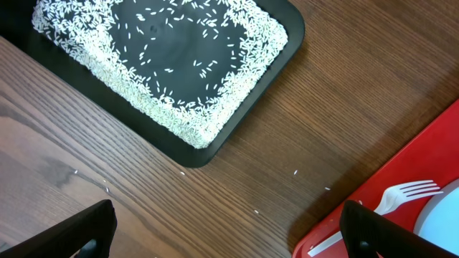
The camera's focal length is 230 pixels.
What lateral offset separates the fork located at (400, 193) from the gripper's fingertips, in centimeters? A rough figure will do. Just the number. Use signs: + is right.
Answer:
20
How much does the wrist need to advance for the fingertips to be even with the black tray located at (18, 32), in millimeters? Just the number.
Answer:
199
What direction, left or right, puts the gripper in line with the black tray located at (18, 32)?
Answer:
left
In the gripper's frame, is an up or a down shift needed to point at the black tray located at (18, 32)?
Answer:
up
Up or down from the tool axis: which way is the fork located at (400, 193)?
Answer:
down
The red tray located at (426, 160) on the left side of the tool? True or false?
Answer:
false
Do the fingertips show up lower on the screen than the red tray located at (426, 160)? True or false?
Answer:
true
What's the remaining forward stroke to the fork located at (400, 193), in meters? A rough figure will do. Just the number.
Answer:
0.14
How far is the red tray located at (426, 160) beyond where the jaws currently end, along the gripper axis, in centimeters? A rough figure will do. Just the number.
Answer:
15
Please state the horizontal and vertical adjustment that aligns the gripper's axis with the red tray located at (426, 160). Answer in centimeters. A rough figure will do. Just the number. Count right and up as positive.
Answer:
22, -7
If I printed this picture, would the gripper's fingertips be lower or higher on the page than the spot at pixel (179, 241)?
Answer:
higher
